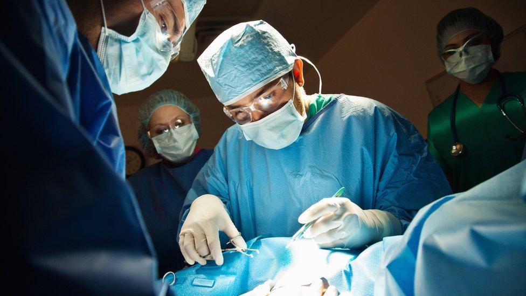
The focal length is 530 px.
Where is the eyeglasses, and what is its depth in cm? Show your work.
Location: (260, 102)
Edges: (232, 119), (288, 85)
Size in the image = sqrt((288 - 232)**2 + (119 - 85)**2) = 66 px
Physical size ~ 15.5 cm
Depth = focal length * physical size / size in the image = 530 * 15.5 / 66 = 124.5 cm
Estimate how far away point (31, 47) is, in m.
0.608
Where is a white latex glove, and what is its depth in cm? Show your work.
Location: (347, 224)
Edges: (297, 220), (401, 227)
Size in the image = sqrt((401 - 297)**2 + (227 - 220)**2) = 104 px
Physical size ~ 21.0 cm
Depth = focal length * physical size / size in the image = 530 * 21.0 / 104 = 107.0 cm
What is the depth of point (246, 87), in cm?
122.0
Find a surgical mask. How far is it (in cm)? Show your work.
Location: (276, 127)
Edges: (247, 139), (305, 114)
Size in the image = sqrt((305 - 247)**2 + (139 - 114)**2) = 63 px
Physical size ~ 15.1 cm
Depth = focal length * physical size / size in the image = 530 * 15.1 / 63 = 127.0 cm
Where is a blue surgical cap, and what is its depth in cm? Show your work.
Location: (246, 60)
Edges: (207, 80), (285, 40)
Size in the image = sqrt((285 - 207)**2 + (80 - 40)**2) = 88 px
Physical size ~ 20.7 cm
Depth = focal length * physical size / size in the image = 530 * 20.7 / 88 = 124.7 cm
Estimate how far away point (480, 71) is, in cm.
153.9
